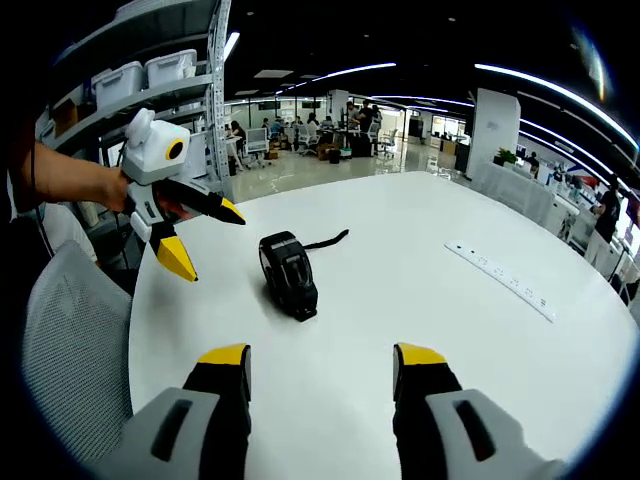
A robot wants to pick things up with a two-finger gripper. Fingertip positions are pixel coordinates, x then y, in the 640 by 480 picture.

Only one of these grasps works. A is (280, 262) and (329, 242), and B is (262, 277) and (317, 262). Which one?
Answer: B

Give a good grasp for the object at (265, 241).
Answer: [[257, 278], [313, 252]]

